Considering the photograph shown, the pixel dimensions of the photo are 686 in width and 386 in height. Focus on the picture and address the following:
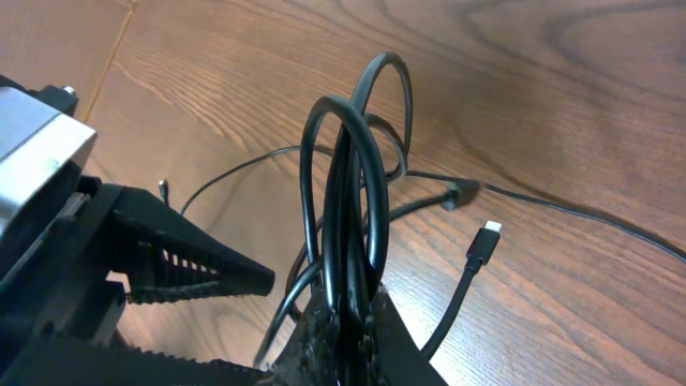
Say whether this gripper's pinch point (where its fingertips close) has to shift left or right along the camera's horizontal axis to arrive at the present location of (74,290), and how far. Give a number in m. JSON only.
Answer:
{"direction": "left", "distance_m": 0.098}

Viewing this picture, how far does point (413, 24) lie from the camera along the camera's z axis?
1.295ft

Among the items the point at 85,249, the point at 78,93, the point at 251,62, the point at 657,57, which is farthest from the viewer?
the point at 78,93

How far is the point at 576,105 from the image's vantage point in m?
0.301

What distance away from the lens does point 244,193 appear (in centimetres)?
48.5

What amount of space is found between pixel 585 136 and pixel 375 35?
251 millimetres

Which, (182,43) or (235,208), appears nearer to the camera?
(235,208)

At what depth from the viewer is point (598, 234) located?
0.278 metres

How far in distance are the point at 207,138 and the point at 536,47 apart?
17.93 inches

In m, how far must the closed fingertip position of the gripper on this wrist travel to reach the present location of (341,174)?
0.041

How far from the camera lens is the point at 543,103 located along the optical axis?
31.4cm

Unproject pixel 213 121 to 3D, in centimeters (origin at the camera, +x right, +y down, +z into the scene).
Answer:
(-19.8, -10.9, 54.6)

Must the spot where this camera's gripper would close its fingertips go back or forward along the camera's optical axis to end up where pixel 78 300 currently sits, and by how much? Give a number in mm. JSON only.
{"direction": "forward", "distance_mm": 36}

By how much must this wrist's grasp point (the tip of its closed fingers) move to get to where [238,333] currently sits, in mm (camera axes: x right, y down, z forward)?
(-131, 151, 356)

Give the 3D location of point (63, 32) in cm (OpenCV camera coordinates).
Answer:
(-55.7, -32.0, 69.6)

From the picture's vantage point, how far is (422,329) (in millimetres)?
335

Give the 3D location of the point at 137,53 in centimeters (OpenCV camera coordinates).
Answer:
(-41.4, -28.3, 70.8)

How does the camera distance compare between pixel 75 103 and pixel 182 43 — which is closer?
pixel 75 103

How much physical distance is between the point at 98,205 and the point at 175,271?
0.168ft

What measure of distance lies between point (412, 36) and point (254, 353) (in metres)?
0.424

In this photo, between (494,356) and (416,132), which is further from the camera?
(416,132)

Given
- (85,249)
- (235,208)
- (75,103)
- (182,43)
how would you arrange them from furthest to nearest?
(182,43) > (235,208) > (85,249) > (75,103)

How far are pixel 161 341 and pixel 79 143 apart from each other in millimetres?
532

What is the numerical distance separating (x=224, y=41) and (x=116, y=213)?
1.637 feet

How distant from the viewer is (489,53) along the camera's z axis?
346mm

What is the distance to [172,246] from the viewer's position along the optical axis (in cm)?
15.8

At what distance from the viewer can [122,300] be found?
0.566ft
